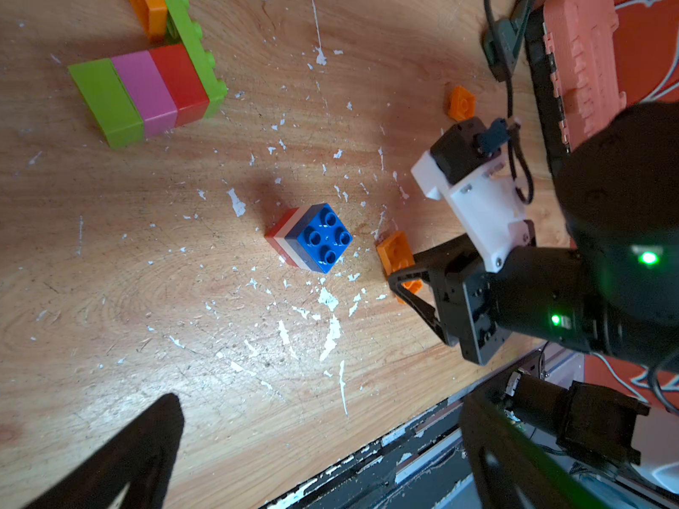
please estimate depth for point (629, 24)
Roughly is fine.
From where the picture was taken, point (629, 24) is about 546 millimeters away.
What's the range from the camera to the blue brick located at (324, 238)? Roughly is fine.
The blue brick located at (324, 238) has a depth from the camera of 184 millimeters.
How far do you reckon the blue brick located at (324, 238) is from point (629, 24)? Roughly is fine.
The blue brick located at (324, 238) and point (629, 24) sit about 749 millimeters from each other.
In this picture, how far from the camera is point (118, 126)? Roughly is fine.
Measured from the camera, point (118, 126) is 138 millimeters away.
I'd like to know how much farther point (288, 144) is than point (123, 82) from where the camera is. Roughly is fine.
The additional distance from the camera to point (288, 144), beyond point (123, 82), is 90 millimeters.
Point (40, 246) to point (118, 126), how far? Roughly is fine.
distance from point (40, 246) to point (118, 126) is roughly 77 millimeters
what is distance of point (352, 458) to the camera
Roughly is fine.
Relative to the camera, point (352, 458) sits at a depth of 291 millimeters.
